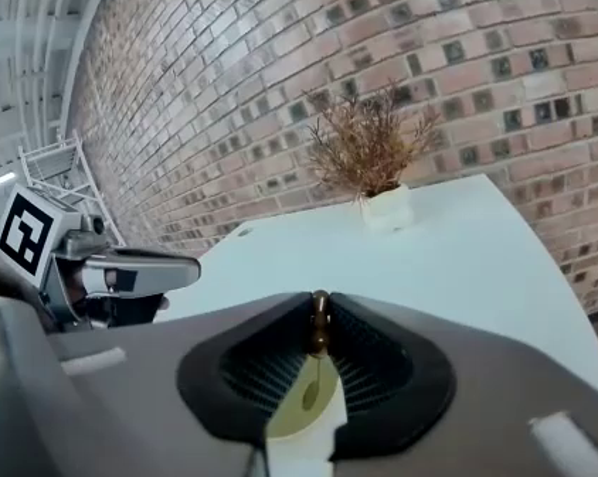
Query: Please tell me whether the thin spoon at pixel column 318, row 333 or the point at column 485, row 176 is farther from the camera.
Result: point at column 485, row 176
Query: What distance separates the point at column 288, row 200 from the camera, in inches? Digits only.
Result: 27.0
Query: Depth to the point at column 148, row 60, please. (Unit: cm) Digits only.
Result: 62.4
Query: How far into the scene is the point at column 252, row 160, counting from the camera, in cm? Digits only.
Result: 66.0
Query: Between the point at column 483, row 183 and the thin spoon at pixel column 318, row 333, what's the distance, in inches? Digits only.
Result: 18.8
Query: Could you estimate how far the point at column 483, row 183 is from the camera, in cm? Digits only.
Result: 34.9
